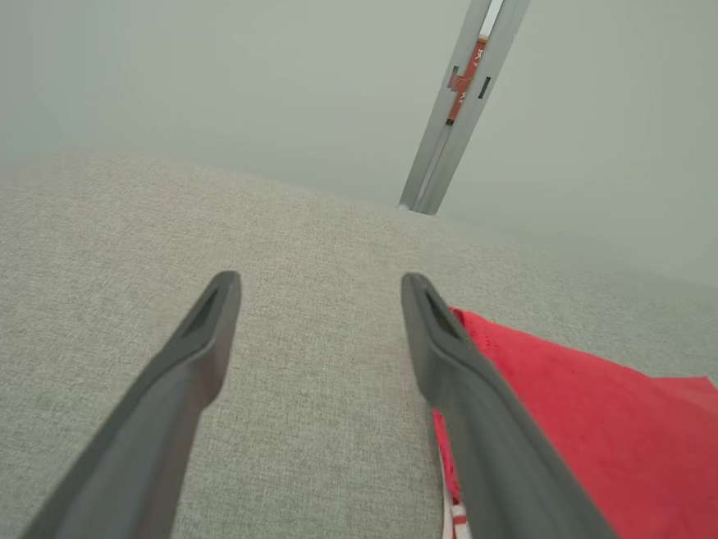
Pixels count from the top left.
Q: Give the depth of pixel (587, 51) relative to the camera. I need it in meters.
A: around 0.670 m
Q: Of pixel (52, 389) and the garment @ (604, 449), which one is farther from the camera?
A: the garment @ (604, 449)
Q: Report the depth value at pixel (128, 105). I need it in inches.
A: around 26.8 in
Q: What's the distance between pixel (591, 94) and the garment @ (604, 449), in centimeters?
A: around 67.8 cm
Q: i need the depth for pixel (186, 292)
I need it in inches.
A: around 10.3 in
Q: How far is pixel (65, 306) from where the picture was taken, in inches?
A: around 8.9 in
